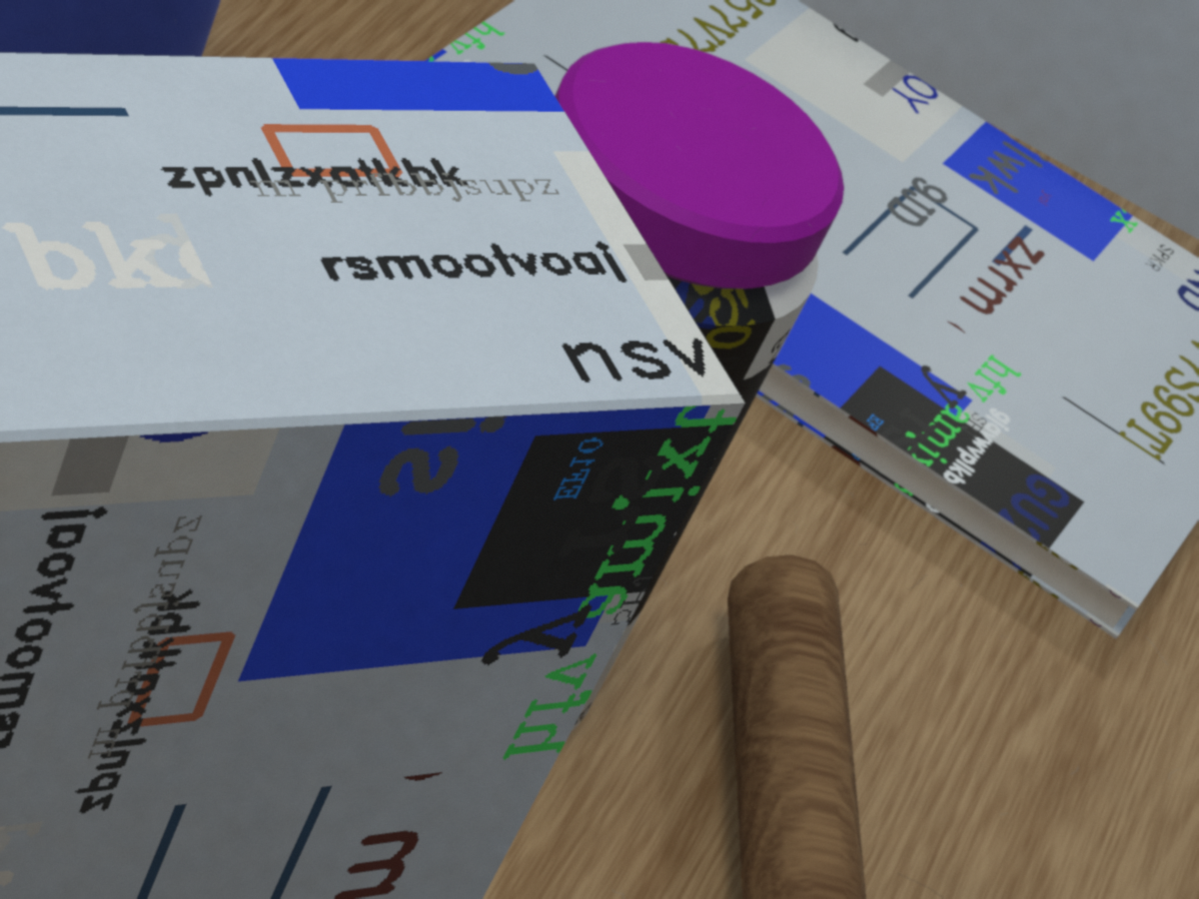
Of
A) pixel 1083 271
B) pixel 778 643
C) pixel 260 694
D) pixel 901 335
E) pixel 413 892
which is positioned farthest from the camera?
pixel 1083 271

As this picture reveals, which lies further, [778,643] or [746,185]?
[778,643]

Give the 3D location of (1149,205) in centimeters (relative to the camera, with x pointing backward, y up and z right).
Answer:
(-98.8, 8.0, 18.1)

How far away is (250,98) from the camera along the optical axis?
1.170ft

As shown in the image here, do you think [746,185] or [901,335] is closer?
[746,185]

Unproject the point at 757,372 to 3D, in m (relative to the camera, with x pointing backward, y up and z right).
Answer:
(-0.564, 0.015, 0.030)

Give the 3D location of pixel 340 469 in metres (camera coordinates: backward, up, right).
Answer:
(-0.327, -0.002, -0.028)

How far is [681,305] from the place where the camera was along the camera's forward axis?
1.173ft

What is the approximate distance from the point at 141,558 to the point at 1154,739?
42.7 cm

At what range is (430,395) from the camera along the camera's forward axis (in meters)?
0.329

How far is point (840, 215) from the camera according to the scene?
799mm

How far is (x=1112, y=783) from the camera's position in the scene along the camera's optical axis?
0.690m

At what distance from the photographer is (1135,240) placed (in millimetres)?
844

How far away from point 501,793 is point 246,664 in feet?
0.183

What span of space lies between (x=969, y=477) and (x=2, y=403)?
45.7 centimetres

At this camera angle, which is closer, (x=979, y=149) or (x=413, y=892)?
(x=413, y=892)

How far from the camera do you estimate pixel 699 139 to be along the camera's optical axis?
548 mm

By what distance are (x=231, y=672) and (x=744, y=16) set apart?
1.764 feet

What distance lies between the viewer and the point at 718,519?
27.88 inches

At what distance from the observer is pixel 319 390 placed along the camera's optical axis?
32.3 centimetres

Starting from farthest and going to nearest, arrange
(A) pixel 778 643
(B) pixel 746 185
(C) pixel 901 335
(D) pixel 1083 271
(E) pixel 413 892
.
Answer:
1. (D) pixel 1083 271
2. (C) pixel 901 335
3. (A) pixel 778 643
4. (B) pixel 746 185
5. (E) pixel 413 892

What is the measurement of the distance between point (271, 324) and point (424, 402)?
19 millimetres

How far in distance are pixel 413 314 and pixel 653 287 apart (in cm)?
3.4
